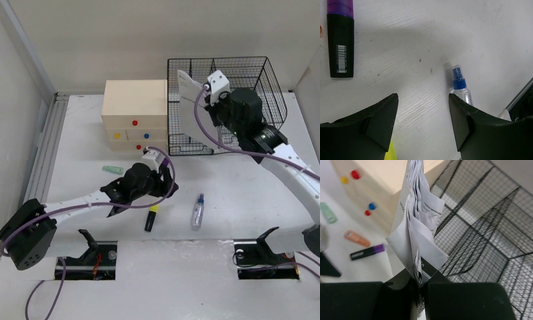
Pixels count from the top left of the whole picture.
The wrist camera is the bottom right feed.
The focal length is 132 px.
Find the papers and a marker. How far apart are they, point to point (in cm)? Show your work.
Papers: pixel (419, 223), depth ≈ 8.5 cm
Marker: pixel (365, 252), depth ≈ 41.3 cm
Gap across the image ≈ 19.8 cm
Depth gap = 41.3 - 8.5 = 32.8 cm
Straight-line distance = √(gap across the image² + depth gap²) = √(19.8² + 32.8²) = 38.3 cm
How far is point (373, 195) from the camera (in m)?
0.310
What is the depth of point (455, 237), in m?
0.528
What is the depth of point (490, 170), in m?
0.431
